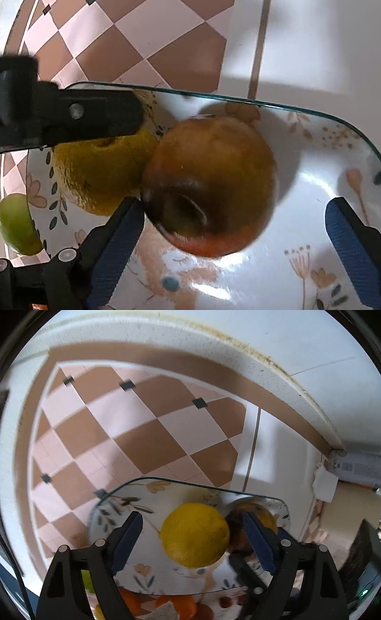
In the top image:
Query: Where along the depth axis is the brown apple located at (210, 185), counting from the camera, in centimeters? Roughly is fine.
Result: I'd estimate 10 centimeters.
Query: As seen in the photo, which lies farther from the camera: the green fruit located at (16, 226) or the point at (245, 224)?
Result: My answer is the green fruit located at (16, 226).
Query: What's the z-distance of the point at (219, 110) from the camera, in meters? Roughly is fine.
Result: It's roughly 0.14 meters from the lens.
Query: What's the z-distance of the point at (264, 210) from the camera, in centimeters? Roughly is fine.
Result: 10 centimeters.
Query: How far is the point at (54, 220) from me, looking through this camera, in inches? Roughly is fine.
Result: I'd say 8 inches.
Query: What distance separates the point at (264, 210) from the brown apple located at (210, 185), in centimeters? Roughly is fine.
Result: Roughly 3 centimeters.
